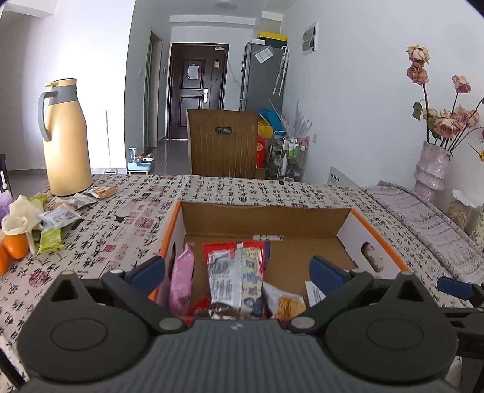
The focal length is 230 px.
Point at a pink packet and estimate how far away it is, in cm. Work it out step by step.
Pixel: (181, 278)
Opposite edges: (170, 277), (192, 280)
Size in pixels = √((192 - 170)² + (280 - 277)²) = 22 px
True size ≈ 2.2 cm
Depth = focal length × true size / size in pixels = 230 × 2.2 / 22 = 23.0 cm
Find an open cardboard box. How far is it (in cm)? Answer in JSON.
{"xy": [266, 221], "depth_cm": 39.2}
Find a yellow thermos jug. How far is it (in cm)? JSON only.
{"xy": [65, 139], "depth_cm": 42.4}
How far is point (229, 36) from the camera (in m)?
3.60
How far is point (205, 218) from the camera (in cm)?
38.0
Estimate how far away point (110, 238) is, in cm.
35.6
